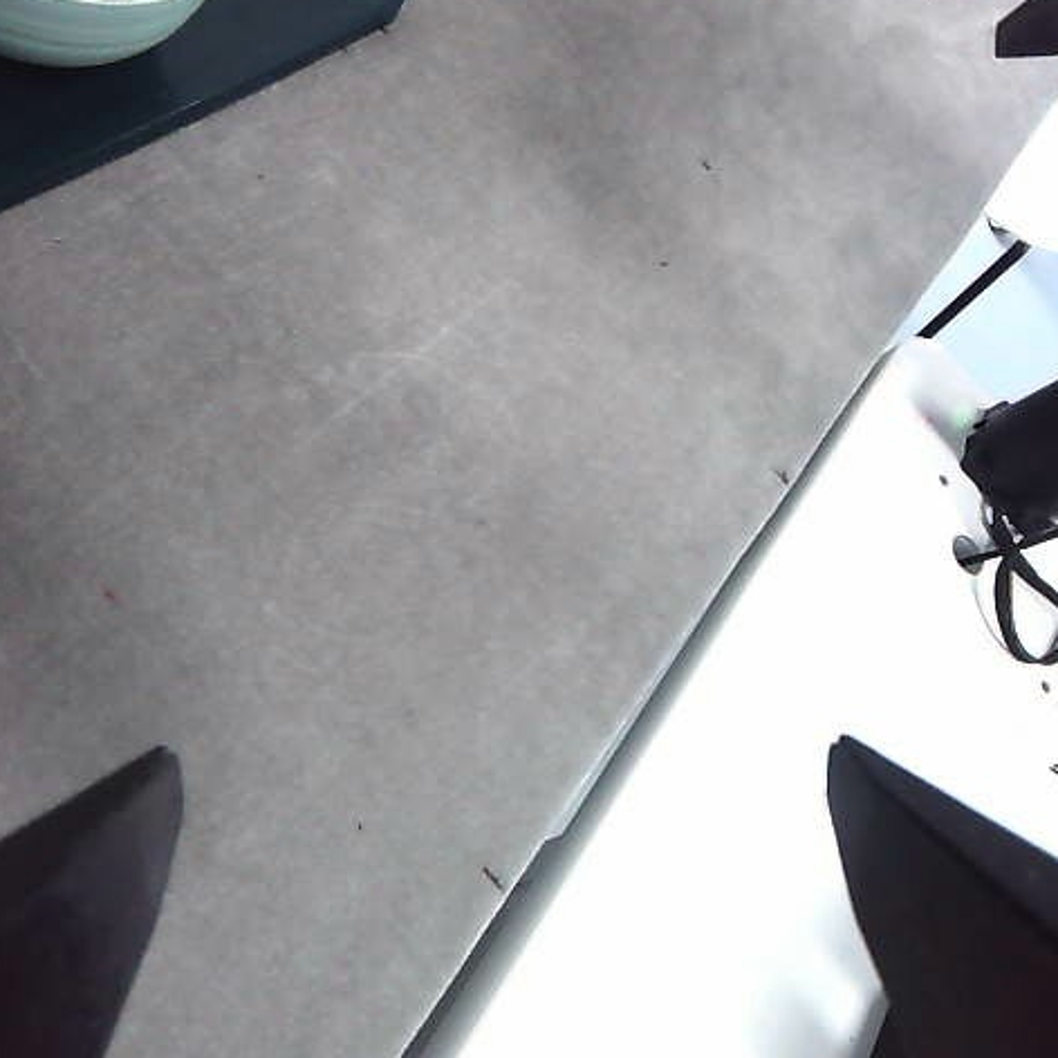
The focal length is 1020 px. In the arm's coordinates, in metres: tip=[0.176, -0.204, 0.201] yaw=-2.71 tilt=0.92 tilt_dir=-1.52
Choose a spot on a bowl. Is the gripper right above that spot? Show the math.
Bowl: pixel (39, 25)
Where the gripper would land: (215, 924)
Offset right in the picture ≈ -0.089 m
Offset up in the picture ≈ 0.229 m
Picture right, in the arm's axes = (cos(yaw), sin(yaw)) = (cos(-2.71), sin(-2.71)) = (-0.908, -0.418)
Picture up, in the arm's axes = (-sin(yaw), cos(yaw)) = (0.418, -0.908)
Move = offset right × picture right + offset up × picture up = -0.089 × (-0.908, -0.418) + 0.229 × (0.418, -0.908) = (0.177, -0.171) m
New position = tip + move = (0.176, -0.204) + (0.177, -0.171) = (0.353, -0.375) m
Distance to move = √(0.177² + (-0.171)²) = 0.246 m
Lined up (within 0.02 m)? 0.246 ≥ 0.02, so no
